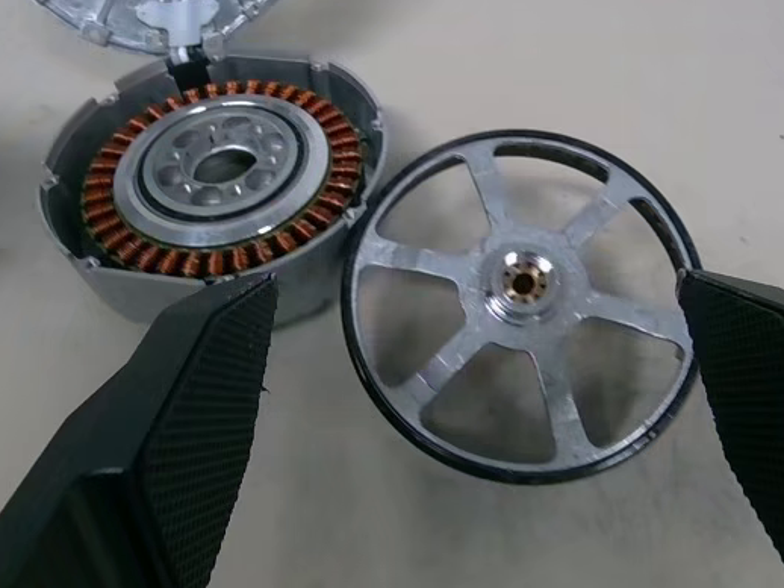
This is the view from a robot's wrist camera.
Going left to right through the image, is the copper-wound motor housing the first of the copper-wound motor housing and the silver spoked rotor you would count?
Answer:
yes
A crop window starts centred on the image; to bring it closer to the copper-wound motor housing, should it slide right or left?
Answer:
left
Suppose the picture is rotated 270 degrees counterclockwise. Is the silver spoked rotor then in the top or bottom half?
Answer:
bottom
